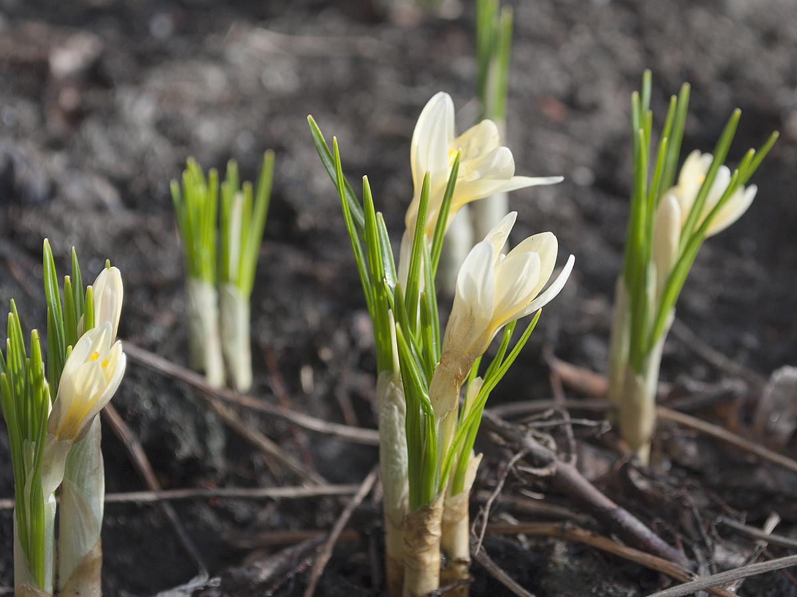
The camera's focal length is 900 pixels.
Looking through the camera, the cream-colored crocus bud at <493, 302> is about 17.4 centimetres away.
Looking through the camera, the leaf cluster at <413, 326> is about 18.6 centimetres away.
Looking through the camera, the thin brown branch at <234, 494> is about 23.9 centimetres away.
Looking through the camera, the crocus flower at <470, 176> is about 18.7 centimetres away.
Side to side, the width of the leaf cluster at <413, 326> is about 3.4 centimetres.
